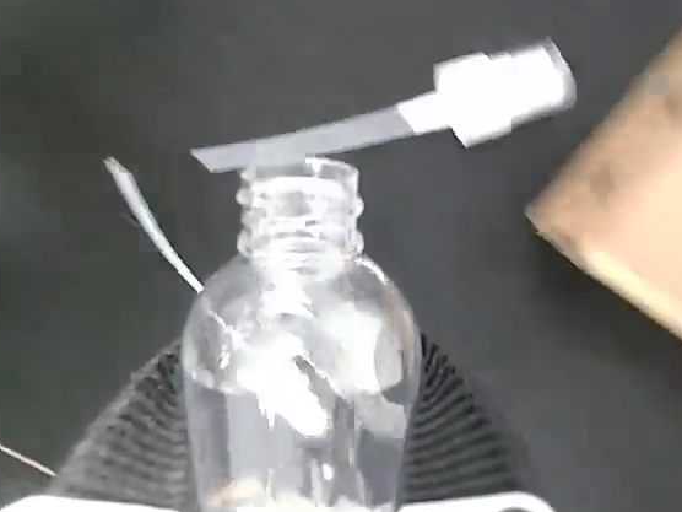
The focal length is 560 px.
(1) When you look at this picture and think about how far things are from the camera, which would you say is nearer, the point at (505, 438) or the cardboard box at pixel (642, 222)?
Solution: Pretty sure it's the point at (505, 438).
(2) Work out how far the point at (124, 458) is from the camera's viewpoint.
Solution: 8.8 centimeters from the camera.
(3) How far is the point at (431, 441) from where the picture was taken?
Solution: It's 9.4 centimeters away.
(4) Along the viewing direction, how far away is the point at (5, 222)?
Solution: Around 23.0 centimeters.
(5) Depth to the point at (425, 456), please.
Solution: Roughly 9.1 centimeters from the viewpoint.
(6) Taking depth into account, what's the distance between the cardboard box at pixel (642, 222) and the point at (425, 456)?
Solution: approx 17.4 centimeters
